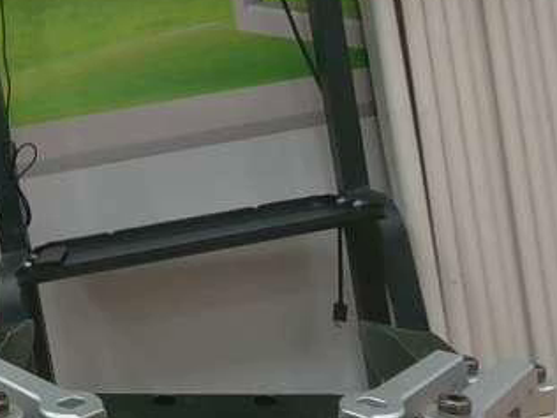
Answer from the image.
* **deeper object, the black television stand @ (x=191, y=244) vs the spot at pixel (x=496, y=18):** spot at pixel (x=496, y=18)
* **lens-to-spot at pixel (x=425, y=133) distance (cm):** 111
* **the spot at pixel (x=265, y=103) depth (from camera) (cm):** 118
* **depth to the spot at pixel (x=230, y=376) (cm):** 121
